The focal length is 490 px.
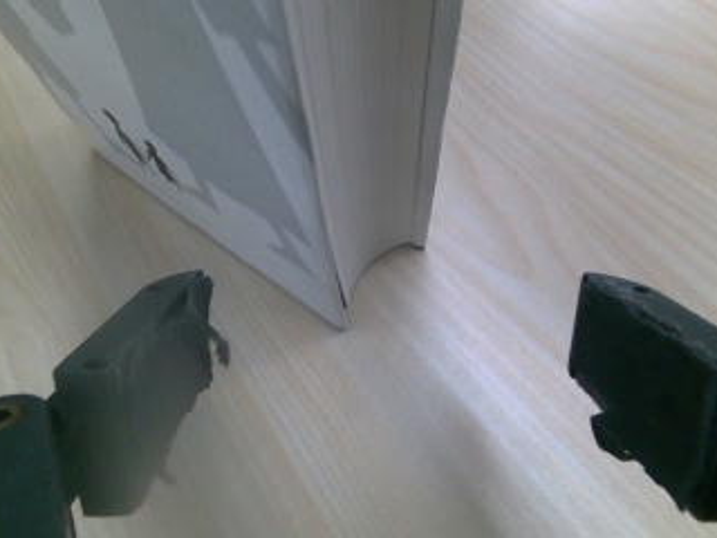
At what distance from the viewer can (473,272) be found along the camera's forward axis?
179mm

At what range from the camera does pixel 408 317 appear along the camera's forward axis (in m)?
0.17

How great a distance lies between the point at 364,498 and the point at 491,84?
0.18 m

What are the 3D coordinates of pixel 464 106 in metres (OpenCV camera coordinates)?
(0.046, -0.071, 0.213)

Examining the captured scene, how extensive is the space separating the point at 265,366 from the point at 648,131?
0.587ft

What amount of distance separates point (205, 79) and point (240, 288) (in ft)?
0.31

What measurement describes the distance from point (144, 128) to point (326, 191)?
2.71 inches

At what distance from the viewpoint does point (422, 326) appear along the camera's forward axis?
0.17 meters

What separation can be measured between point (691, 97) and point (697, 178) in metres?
0.04

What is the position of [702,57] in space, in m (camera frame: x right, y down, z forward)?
(0.151, -0.093, 0.216)

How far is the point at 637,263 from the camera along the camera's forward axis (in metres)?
0.18

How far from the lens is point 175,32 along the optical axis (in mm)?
93

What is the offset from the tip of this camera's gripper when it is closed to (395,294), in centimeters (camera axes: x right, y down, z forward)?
(0.7, 0.3, 6.4)

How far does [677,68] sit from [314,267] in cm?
18.9

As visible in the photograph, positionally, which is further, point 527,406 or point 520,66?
point 520,66

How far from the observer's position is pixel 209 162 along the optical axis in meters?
0.13

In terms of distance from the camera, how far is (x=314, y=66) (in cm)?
8.4

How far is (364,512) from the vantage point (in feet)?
0.48

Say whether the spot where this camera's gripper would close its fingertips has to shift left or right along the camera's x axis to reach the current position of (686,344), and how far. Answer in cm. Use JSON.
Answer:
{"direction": "right", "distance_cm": 3.9}

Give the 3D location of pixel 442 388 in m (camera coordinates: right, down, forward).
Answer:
(0.027, 0.039, 0.161)

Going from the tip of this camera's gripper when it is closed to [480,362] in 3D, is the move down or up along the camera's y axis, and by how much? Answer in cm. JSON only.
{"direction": "down", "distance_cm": 2.5}

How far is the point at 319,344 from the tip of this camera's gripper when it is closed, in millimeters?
64

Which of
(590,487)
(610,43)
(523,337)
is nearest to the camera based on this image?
(590,487)

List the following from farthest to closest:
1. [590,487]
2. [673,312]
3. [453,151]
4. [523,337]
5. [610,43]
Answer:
[610,43] > [453,151] > [523,337] > [590,487] > [673,312]

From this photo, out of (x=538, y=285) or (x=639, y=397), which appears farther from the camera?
(x=538, y=285)

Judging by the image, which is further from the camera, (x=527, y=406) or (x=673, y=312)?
(x=527, y=406)

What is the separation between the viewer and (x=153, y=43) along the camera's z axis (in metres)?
0.10
